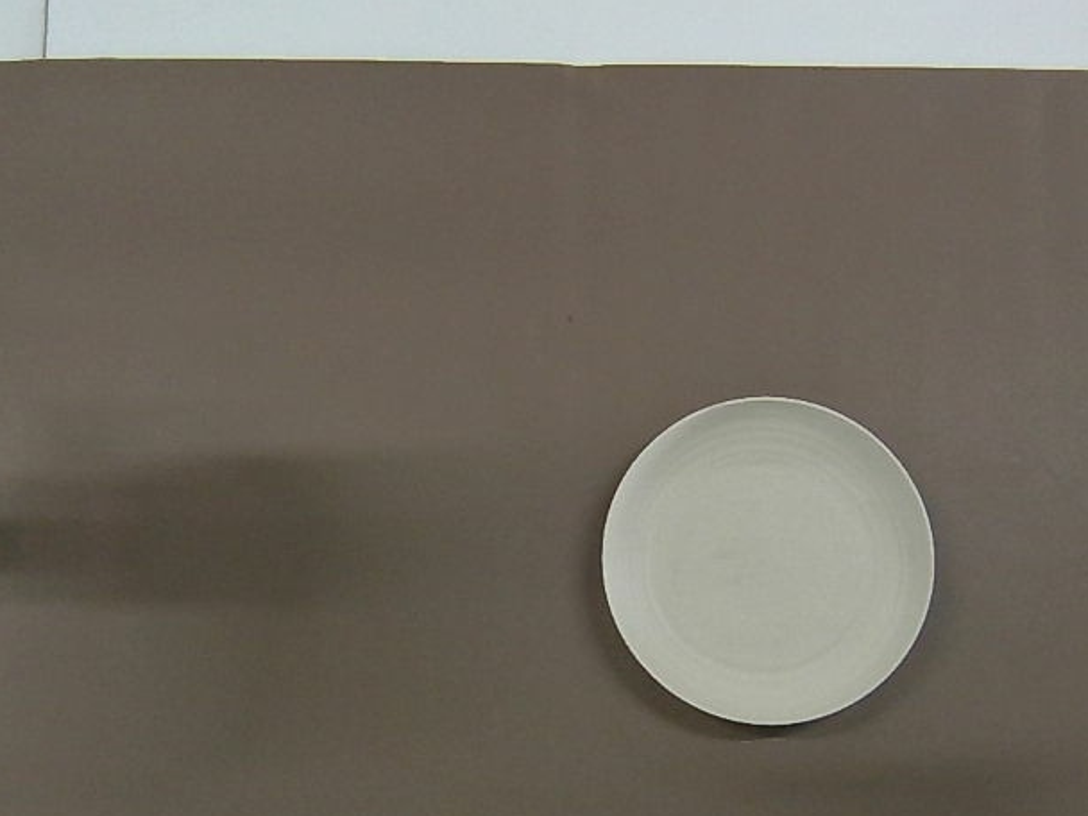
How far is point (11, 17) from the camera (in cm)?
90.9
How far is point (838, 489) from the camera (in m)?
0.857
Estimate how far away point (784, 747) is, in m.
0.848
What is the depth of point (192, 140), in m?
0.893
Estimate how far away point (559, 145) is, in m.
0.895
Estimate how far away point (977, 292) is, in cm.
88.1
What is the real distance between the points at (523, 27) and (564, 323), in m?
0.229
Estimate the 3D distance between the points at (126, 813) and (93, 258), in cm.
39.7
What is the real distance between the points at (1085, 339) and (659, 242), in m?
0.313
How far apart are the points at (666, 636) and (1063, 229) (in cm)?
41.4
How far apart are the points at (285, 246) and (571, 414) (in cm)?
24.1
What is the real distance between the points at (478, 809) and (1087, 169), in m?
0.634
